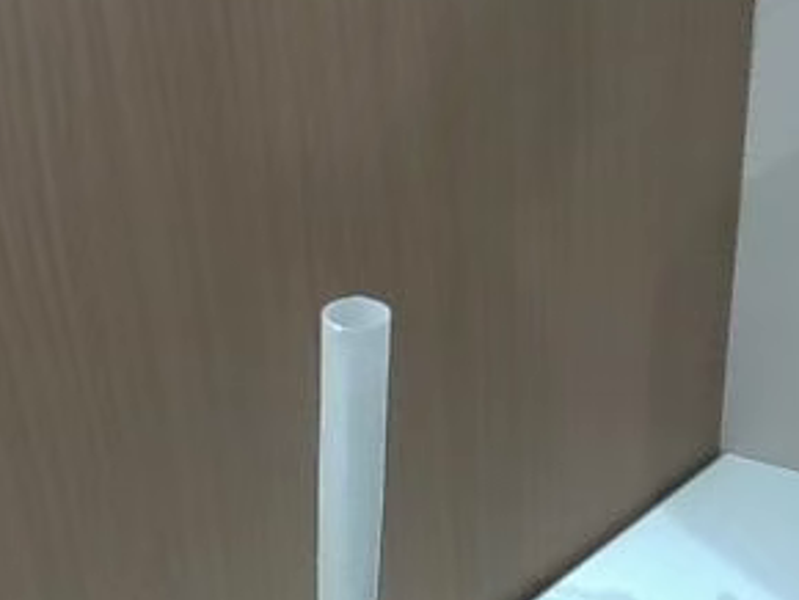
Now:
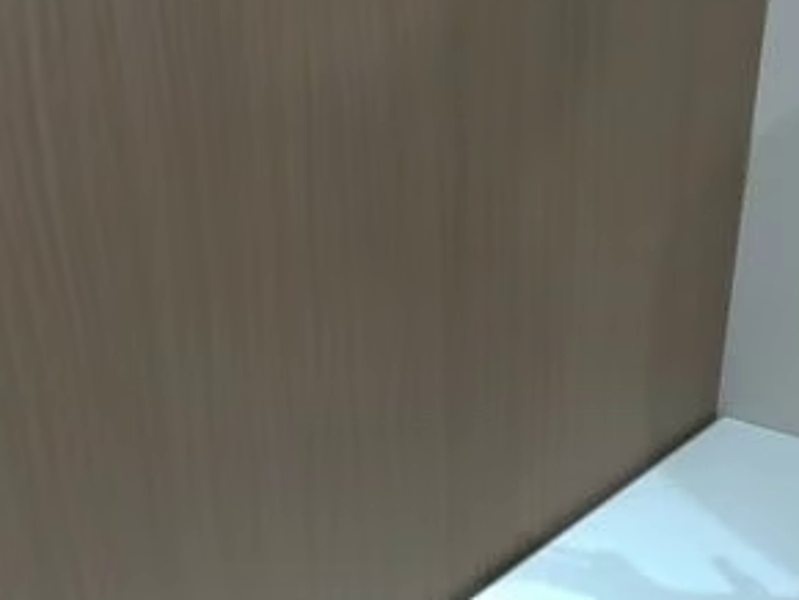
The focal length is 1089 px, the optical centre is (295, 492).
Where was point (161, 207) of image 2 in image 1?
[167, 280]
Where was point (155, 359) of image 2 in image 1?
[165, 422]
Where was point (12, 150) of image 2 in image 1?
[25, 233]
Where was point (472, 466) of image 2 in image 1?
[477, 511]
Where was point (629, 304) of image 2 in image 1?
[627, 348]
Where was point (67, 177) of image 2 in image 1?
[77, 256]
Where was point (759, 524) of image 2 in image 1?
[763, 560]
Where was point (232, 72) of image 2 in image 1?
[232, 150]
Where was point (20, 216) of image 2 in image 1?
[33, 294]
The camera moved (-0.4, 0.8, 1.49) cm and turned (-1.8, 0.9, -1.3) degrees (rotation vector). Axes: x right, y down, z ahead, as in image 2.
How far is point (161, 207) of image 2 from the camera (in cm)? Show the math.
Same point in image 1: (167, 280)
Lens distortion: small
With the camera's turn undone = (167, 280) rotated by (1.8, -0.9, 1.3) degrees = (154, 241)
Parallax in y = 241 - 207 = 34 px
Pixels from centre = 241 - 492 = -251 px
Depth = (focal length × move down - pixels from centre × move ahead) / parallax = (1089 × 0.8 - (-251) × 1.49) / 34 = (871.2 - (-373.99)) / 34 = 1245.19 / 34 = 36.6 cm
